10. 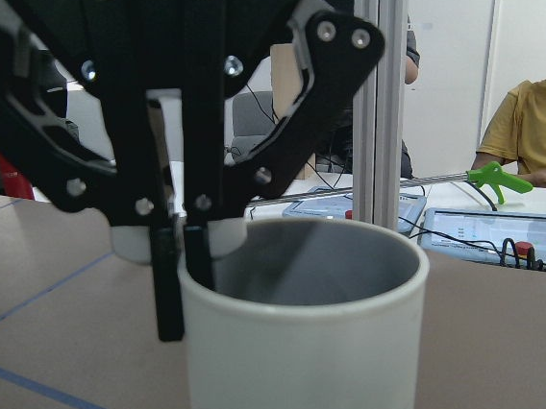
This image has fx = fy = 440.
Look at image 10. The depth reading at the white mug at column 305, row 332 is 0.11 m.
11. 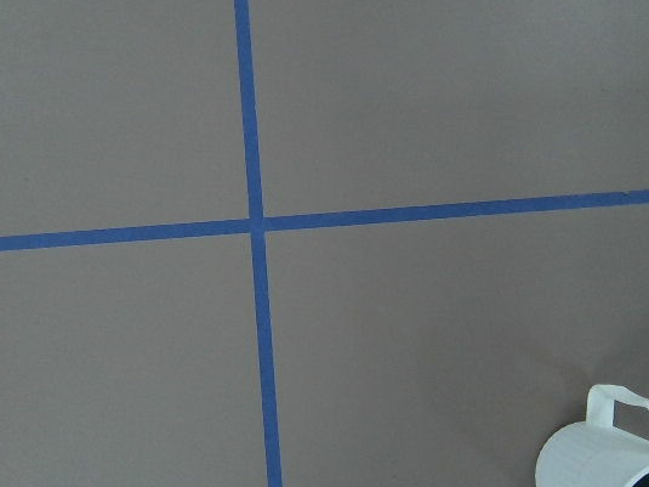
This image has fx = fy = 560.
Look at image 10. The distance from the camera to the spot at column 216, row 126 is 0.13 m.
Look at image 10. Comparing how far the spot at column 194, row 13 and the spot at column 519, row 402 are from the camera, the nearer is the spot at column 194, row 13.
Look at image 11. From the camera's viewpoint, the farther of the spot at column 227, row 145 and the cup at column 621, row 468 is the spot at column 227, row 145.
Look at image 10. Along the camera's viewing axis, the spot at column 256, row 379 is 0.12 m out.
